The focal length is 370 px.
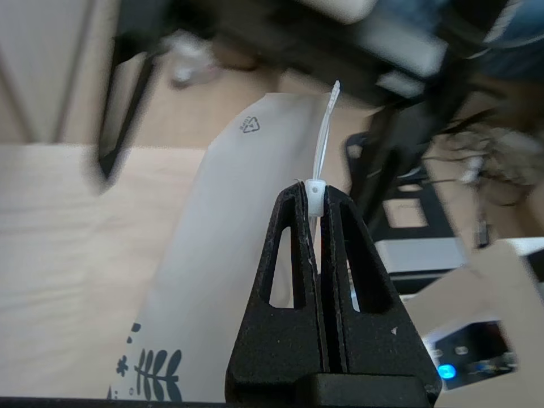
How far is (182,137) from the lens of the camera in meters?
1.39

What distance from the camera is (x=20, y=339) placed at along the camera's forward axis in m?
0.25

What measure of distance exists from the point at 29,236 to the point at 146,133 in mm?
1152

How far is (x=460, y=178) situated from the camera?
1.57m

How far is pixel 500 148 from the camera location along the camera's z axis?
173.8 cm

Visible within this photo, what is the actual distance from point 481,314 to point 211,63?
147.8 cm

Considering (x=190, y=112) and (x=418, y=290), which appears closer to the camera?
(x=418, y=290)

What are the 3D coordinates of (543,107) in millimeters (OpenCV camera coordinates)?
(1327, -470, 1753)

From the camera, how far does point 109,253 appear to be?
0.29 metres

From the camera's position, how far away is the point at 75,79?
1.45 meters

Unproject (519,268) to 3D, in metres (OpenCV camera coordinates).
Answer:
(0.199, 0.052, 0.287)

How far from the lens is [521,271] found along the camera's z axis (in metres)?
0.28

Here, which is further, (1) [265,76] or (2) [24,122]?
(1) [265,76]

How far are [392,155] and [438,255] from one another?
0.44 metres

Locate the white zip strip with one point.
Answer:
(316, 196)

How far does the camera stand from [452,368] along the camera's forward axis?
47.7 cm

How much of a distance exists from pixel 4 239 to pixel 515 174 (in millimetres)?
1929

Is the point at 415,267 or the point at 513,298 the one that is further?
the point at 415,267
